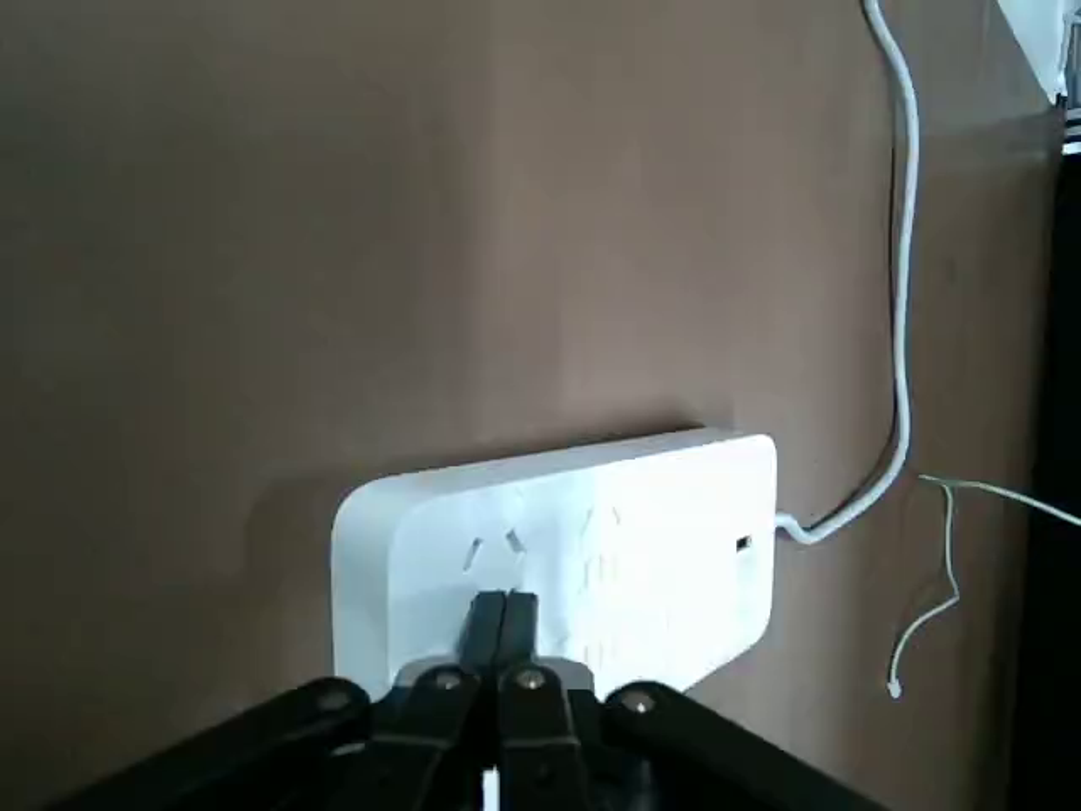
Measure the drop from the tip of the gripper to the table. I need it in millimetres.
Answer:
Around 36 millimeters.
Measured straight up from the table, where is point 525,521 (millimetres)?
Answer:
Around 27 millimeters.
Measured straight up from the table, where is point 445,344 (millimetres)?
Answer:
Around 0 millimeters.
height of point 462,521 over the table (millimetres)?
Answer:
Around 26 millimeters.
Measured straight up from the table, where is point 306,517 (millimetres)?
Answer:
Around 0 millimeters.
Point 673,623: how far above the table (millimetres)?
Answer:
Around 30 millimeters.
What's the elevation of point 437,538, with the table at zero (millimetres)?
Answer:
Around 26 millimeters.
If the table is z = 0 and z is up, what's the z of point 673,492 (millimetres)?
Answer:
Around 29 millimeters.
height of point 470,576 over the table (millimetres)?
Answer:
Around 27 millimeters.
